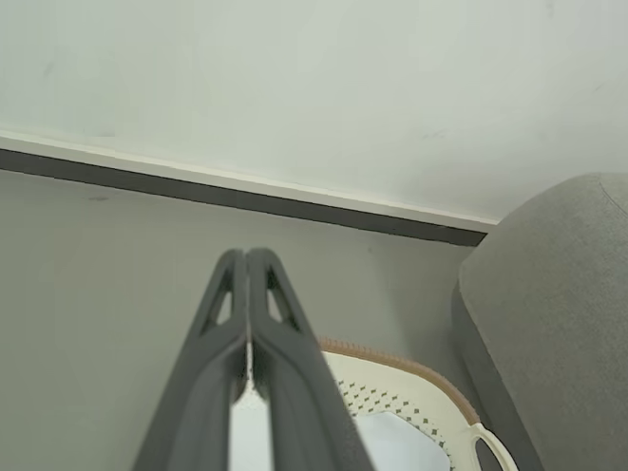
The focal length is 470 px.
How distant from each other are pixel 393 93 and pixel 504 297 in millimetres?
325

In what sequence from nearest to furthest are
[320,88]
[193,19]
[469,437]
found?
[469,437] → [193,19] → [320,88]

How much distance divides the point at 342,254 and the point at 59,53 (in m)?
0.541

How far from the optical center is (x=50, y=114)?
2.018 feet

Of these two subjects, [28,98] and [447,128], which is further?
[447,128]

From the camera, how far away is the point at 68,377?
1.608 feet

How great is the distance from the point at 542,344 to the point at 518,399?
0.074 m

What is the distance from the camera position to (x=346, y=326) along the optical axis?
717mm

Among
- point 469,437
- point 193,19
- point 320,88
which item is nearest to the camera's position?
point 469,437

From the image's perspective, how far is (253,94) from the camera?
2.173 feet

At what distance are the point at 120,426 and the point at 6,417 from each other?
0.118 metres

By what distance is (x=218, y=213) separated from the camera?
0.780 m

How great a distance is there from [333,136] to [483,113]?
0.235m

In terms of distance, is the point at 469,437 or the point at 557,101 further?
the point at 557,101

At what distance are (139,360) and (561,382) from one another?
469mm

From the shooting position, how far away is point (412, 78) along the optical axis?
2.290 ft

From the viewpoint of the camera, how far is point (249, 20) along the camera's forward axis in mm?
587

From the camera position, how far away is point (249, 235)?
77.1 centimetres

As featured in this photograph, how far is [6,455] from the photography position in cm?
41.2

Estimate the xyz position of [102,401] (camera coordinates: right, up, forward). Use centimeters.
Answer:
(-23.6, -18.7, 48.8)

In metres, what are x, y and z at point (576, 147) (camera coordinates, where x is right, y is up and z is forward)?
(0.440, 0.150, 0.854)

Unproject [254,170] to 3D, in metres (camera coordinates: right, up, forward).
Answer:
(-0.100, 0.108, 0.759)
